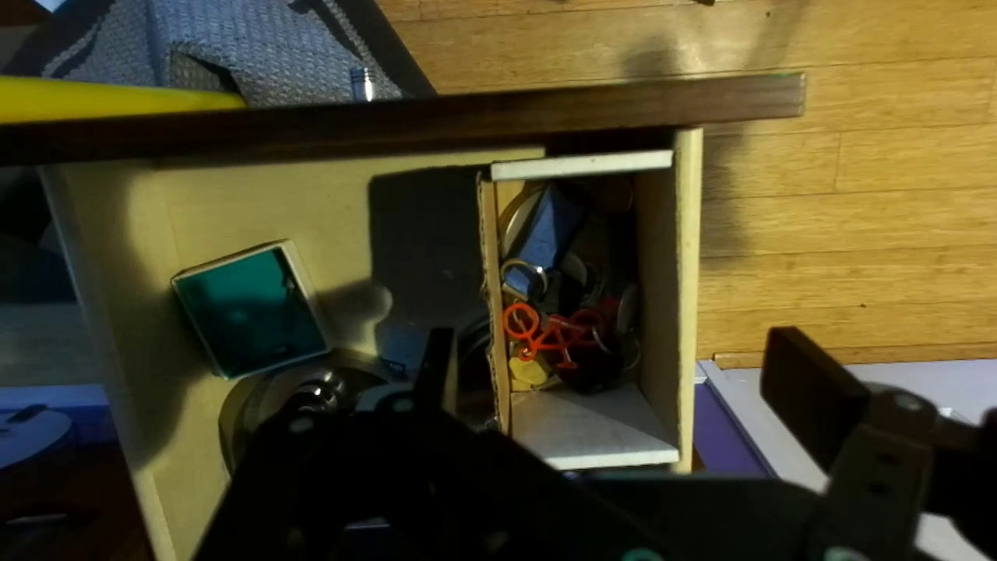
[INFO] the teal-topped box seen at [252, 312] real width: 2.7in
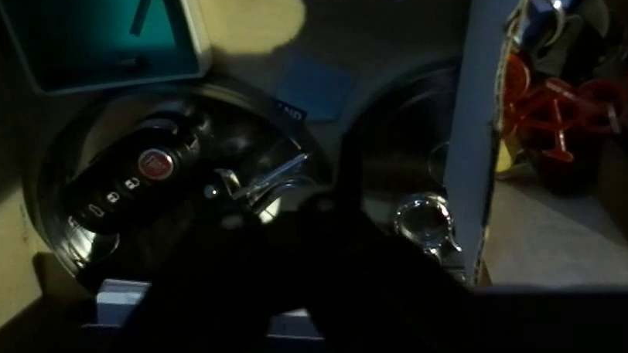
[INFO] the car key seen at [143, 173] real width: 1.3in
